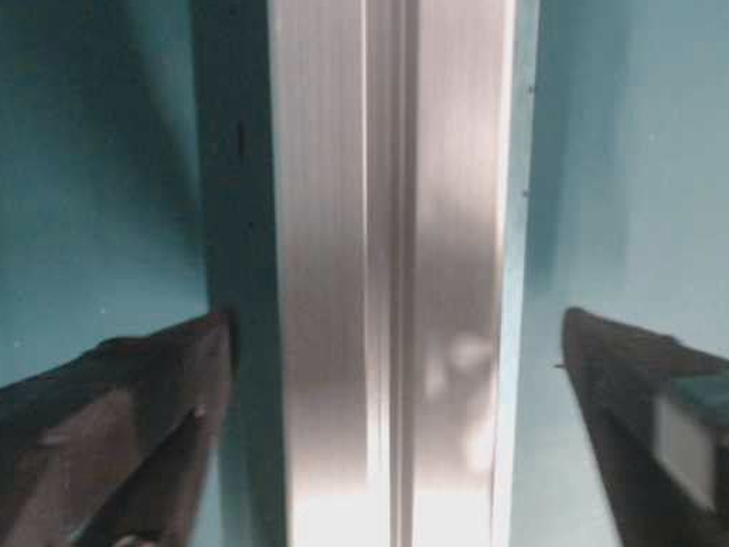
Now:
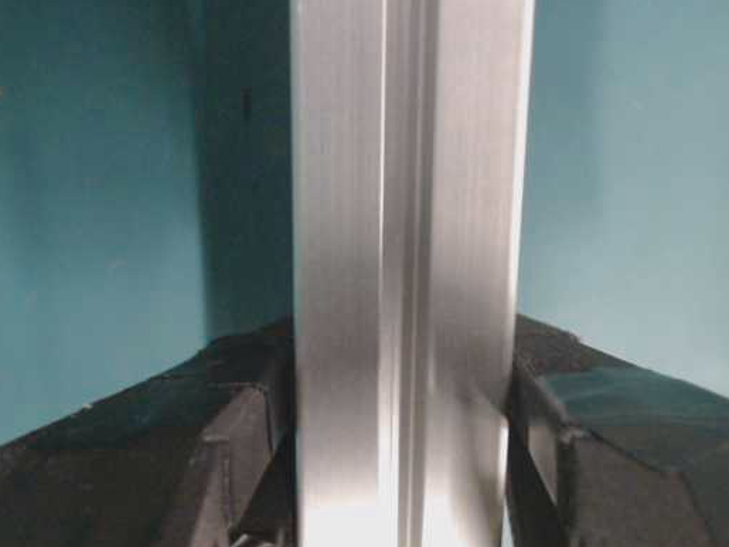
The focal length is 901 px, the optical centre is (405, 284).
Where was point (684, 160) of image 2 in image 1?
[700, 222]
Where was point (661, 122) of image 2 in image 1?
[675, 182]
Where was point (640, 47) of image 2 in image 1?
[651, 103]
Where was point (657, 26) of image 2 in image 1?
[669, 80]
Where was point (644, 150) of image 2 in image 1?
[657, 212]
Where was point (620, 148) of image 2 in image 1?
[631, 209]
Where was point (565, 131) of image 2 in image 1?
[572, 192]
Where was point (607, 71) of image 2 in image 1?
[616, 128]
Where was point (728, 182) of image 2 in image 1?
out of view
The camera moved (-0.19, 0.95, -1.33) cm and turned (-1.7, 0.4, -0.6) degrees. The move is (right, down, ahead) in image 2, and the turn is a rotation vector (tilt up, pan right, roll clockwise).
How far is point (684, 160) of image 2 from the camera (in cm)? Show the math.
In image 1: (700, 222)
Lens distortion: small
Corrected for the turn = (700, 222) rotated by (1.7, -0.4, 0.6) degrees = (695, 198)
Shift in y = 198 - 160 = 38 px
Pixels from centre = 198 - 284 = -86 px
Depth = (focal length · move down - pixels from centre · move ahead) / shift = (901 · 0.95 - (-86) · (-1.33)) / 38 = (855.95 - 114.38) / 38 = 741.57 / 38 = 19.5 cm
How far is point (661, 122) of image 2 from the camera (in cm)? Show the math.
In image 1: (675, 182)
Lens distortion: small
Corrected for the turn = (675, 182) rotated by (1.7, -0.4, 0.6) degrees = (670, 158)
Shift in y = 158 - 122 = 36 px
Pixels from centre = 158 - 284 = -126 px
Depth = (focal length · move down - pixels from centre · move ahead) / shift = (901 · 0.95 - (-126) · (-1.33)) / 36 = (855.95 - 167.58) / 36 = 688.37 / 36 = 19.1 cm
